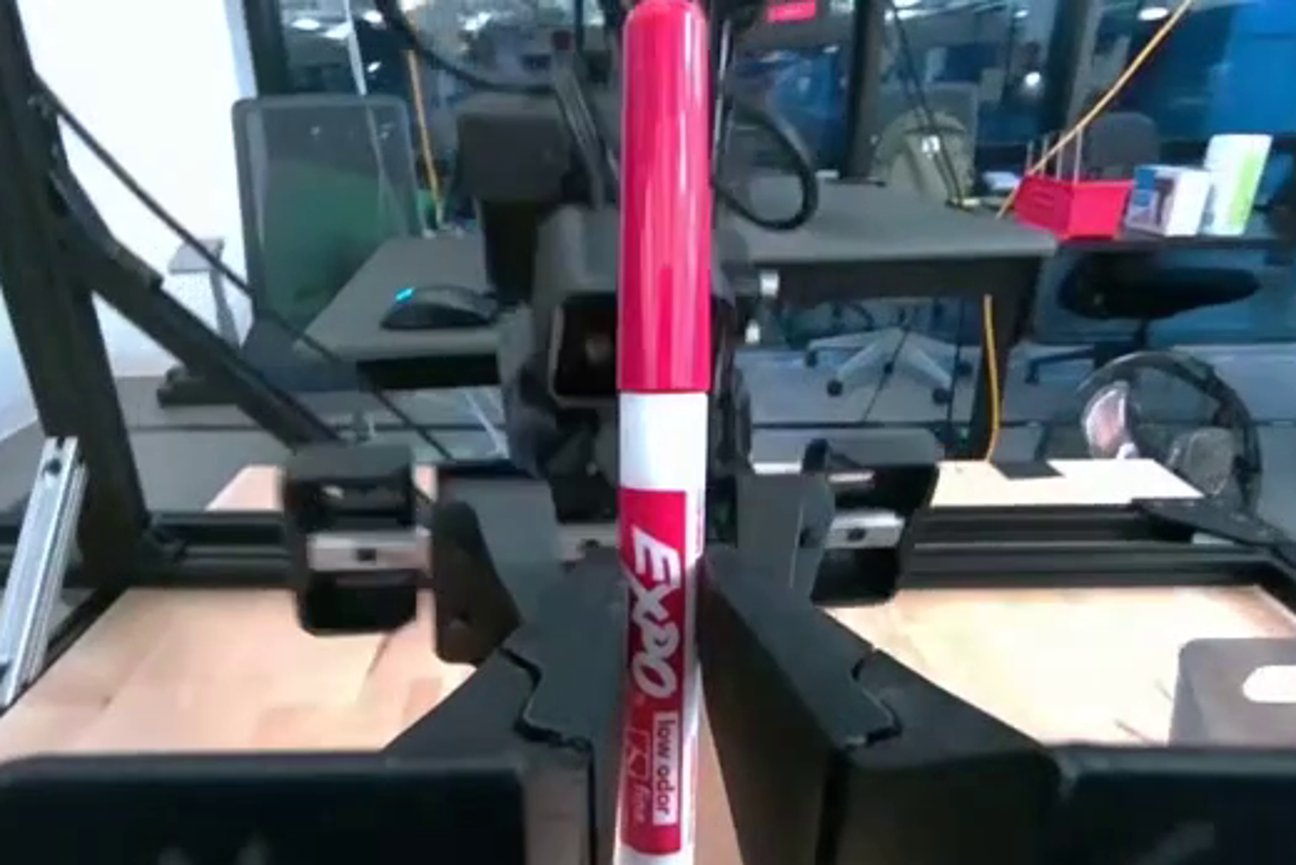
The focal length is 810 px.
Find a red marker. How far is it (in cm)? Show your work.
Pixel: (656, 315)
Endpoints: (618, 441), (705, 441)
Size in the image = 705 - 618 = 87 px
Actual size: about 1.1 cm
Distance from the camera = focal length * actual size / size in the image = 810 * 1.1 / 87 = 10.2 cm
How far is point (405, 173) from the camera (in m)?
2.475
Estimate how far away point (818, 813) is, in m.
0.063
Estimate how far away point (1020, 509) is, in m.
0.559
